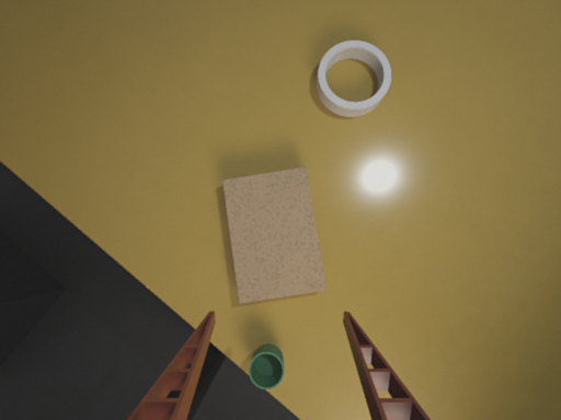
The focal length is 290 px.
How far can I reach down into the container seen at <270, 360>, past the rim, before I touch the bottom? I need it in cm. ~2.7 cm.
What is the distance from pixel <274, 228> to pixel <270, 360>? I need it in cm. ~16.5 cm.
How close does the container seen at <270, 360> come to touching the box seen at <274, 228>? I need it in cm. ~5.8 cm.
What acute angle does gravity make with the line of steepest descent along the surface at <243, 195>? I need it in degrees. ~90 degrees.
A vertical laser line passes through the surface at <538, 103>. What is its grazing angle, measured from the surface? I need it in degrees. ~90 degrees.
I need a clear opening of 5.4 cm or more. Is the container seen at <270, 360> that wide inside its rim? Nope.
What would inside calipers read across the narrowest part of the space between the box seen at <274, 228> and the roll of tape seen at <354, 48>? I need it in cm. ~9.2 cm.
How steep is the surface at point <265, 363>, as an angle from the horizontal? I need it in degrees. ~0 degrees.
